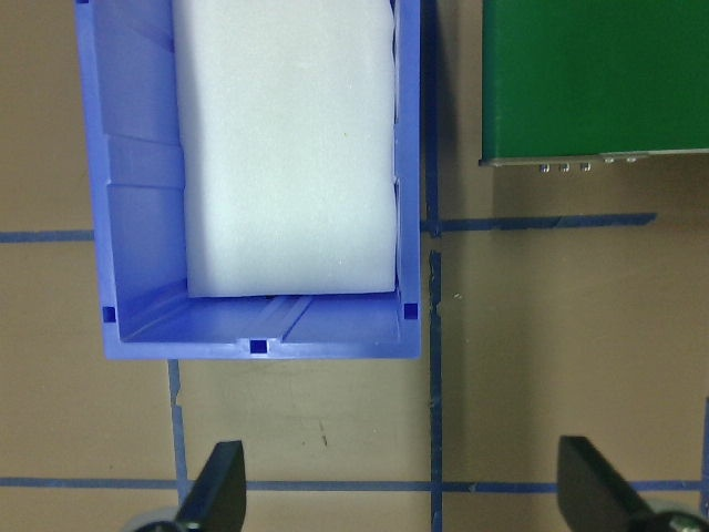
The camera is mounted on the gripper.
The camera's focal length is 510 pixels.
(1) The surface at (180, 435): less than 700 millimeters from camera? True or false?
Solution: true
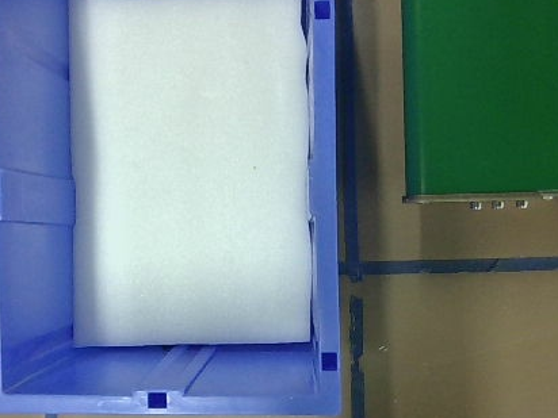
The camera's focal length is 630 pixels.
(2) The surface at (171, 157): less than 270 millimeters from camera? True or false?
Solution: false
